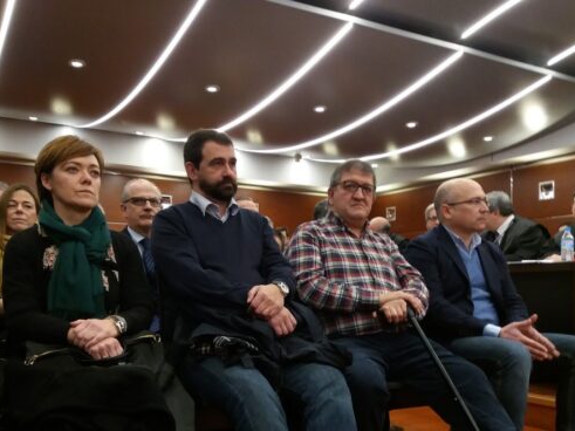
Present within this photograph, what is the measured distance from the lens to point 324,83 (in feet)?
20.4

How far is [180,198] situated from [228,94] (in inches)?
112

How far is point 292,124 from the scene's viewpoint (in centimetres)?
776

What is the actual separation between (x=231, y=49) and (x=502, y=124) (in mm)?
4245

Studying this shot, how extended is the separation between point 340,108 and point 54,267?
577 centimetres

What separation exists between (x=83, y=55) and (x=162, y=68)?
800 millimetres

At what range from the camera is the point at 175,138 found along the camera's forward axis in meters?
8.59

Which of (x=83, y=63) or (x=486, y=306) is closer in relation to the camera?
(x=486, y=306)

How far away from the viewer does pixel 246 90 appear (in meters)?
6.41

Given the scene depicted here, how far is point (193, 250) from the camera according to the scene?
1.99m

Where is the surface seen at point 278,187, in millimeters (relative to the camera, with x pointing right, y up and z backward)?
(-177, 501, -10098)

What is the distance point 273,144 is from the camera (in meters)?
8.90

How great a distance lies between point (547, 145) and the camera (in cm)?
831

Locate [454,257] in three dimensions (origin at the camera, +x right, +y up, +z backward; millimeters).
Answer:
(771, -192, -2620)

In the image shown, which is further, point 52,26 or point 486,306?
point 52,26

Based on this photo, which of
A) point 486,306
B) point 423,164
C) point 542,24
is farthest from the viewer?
point 423,164

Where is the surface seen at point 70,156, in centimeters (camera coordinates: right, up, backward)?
(-74, 20, -183)

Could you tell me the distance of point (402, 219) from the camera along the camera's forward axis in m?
10.4

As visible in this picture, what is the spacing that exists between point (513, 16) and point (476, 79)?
113 centimetres

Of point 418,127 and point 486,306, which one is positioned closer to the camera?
point 486,306

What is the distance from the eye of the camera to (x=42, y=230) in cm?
176

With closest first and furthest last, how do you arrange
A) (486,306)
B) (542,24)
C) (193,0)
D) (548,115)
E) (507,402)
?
(507,402) < (486,306) < (193,0) < (542,24) < (548,115)

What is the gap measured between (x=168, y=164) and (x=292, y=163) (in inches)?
95.6
